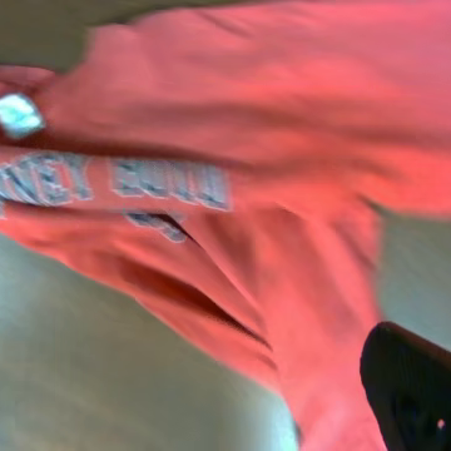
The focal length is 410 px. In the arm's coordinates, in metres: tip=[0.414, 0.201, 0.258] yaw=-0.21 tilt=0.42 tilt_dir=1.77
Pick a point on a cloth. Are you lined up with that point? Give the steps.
Cloth: at (188, 164)
Going straight down, the gripper lands at: (224, 253)
Error right in the image: about -0.030 m
Error up in the image: about 0.072 m
Image right, in the arm's axes = (cos(yaw), sin(yaw)) = (cos(-0.21), sin(-0.21)) = (0.978, -0.208)
Image up, in the arm's axes = (-sin(yaw), cos(yaw)) = (0.208, 0.978)
Move = error right * image right + error up * image up = -0.030 * (0.978, -0.208) + 0.072 * (0.208, 0.978) = (-0.014, 0.077) m
New position = tip + move = (0.414, 0.201) + (-0.014, 0.077) = (0.400, 0.278) m
Distance to move = sqrt((-0.014)^2 + 0.077^2) = 0.078 m
Lined up (within 0.02 m)? 0.078 >= 0.02, so no
